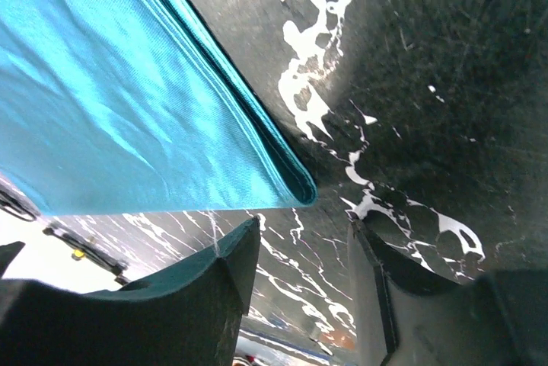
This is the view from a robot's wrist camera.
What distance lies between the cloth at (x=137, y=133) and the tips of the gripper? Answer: 10.4 centimeters
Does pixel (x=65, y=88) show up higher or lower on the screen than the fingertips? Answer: higher
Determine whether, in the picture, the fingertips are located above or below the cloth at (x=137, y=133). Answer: below
